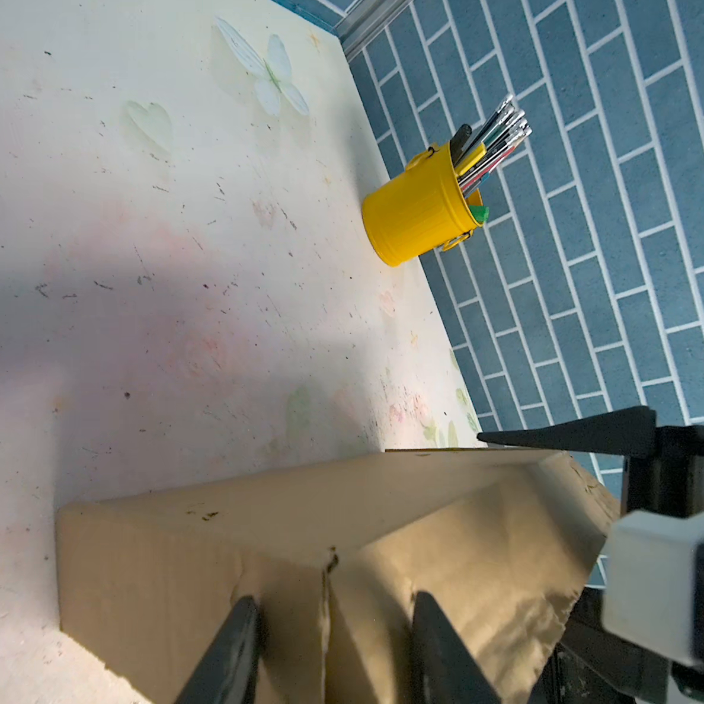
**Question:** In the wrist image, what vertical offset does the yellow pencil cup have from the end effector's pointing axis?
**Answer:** Looks like 4.2 cm up.

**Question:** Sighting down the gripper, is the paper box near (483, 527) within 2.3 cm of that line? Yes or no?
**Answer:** no

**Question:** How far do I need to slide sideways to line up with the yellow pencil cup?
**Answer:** Around 10.5 cm to the right.

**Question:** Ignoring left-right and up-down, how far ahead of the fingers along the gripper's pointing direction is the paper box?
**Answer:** Approx. 3.9 cm.

